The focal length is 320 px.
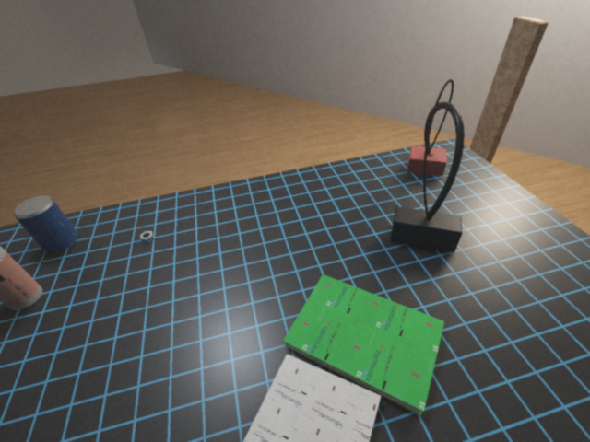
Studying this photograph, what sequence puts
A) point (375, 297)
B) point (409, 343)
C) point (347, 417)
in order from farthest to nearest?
point (375, 297) > point (409, 343) > point (347, 417)

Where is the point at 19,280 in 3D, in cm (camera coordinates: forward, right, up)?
(58.2, -50.3, -10.9)

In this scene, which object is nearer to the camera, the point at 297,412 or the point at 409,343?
the point at 297,412

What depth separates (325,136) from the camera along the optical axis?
277.5 centimetres

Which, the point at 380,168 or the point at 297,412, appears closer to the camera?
the point at 297,412

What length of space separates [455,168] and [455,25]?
90.70 inches

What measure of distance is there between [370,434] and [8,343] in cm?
61.3

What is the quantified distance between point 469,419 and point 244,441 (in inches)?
11.83

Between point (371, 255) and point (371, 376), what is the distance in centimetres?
25.1

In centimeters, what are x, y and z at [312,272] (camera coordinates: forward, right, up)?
(62.8, 3.4, -10.1)

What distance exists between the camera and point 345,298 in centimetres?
55.6

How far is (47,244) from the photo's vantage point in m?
0.69

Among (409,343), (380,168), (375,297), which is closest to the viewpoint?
(409,343)

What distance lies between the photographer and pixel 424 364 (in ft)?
1.53

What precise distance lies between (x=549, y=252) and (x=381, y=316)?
1.270 ft

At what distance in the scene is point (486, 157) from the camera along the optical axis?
1.39 metres

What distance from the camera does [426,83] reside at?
8.431 ft

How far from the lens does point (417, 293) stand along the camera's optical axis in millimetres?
578

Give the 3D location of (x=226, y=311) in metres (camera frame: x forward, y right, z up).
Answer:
(0.573, -0.124, -0.164)

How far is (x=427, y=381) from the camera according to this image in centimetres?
44.7

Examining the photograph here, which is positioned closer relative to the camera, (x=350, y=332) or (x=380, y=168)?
(x=350, y=332)

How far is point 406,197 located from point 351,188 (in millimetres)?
136

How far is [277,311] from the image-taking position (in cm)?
56.7
